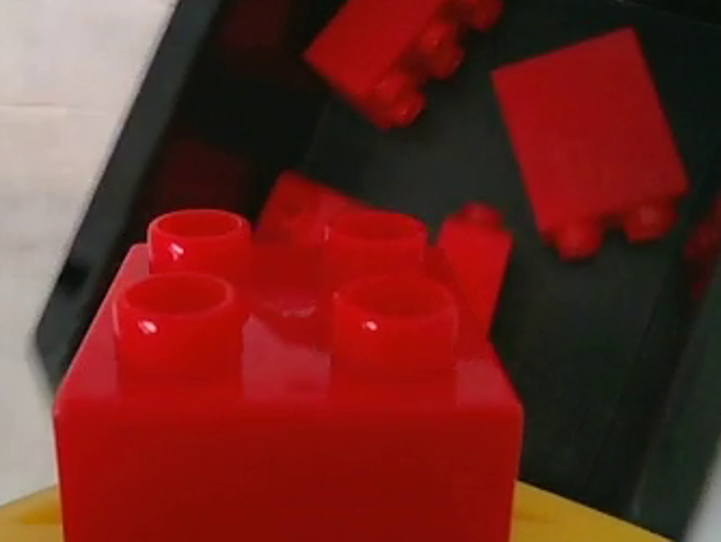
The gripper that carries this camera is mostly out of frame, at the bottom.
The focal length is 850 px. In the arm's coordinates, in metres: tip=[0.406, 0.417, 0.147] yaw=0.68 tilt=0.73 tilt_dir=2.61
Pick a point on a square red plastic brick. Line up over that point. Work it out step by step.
Square red plastic brick: at (290, 478)
Spot straight below the gripper: (439, 442)
Offset right in the picture: about 0.013 m (measured in the arm's xy plane; from this camera angle, the point appears left of the landing spot)
Offset up in the picture: about 0.008 m (measured in the arm's xy plane; from this camera angle, the point appears below the landing spot)
Picture right, in the arm's axes = (cos(yaw), sin(yaw)) = (cos(0.68), sin(0.68)) = (0.778, 0.629)
Picture up, in the arm's axes = (-sin(yaw), cos(yaw)) = (-0.629, 0.778)
Move = offset right * picture right + offset up * picture up = 0.013 * (0.778, 0.629) + 0.008 * (-0.629, 0.778) = (0.005, 0.014) m
New position = tip + move = (0.406, 0.417) + (0.005, 0.014) = (0.411, 0.431) m
Distance to move = sqrt(0.005^2 + 0.014^2) = 0.015 m
Lined up to begin with (within 0.02 m)? 0.015 < 0.02, so yes
